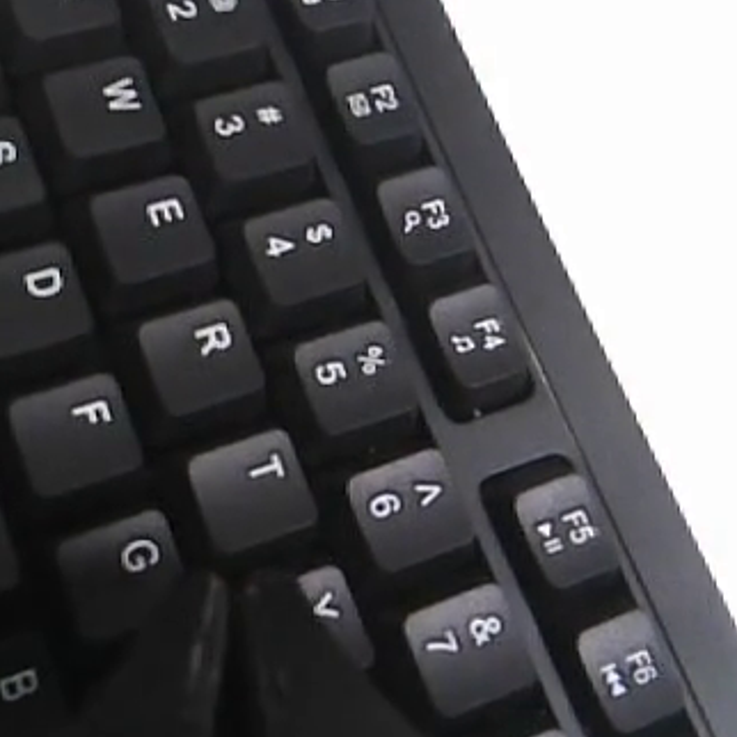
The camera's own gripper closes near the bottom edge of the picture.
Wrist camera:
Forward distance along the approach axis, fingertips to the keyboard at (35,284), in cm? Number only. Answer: 4.0
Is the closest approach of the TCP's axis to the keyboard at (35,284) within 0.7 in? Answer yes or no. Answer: no
